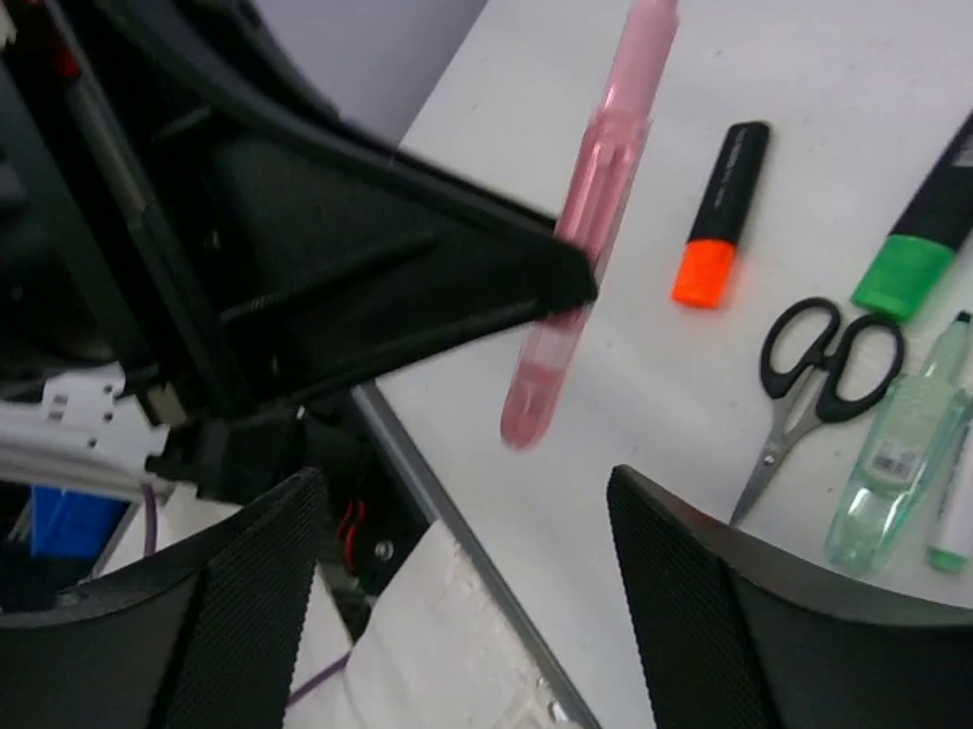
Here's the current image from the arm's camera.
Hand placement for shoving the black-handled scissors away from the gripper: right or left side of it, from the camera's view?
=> left
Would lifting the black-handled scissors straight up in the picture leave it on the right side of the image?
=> yes
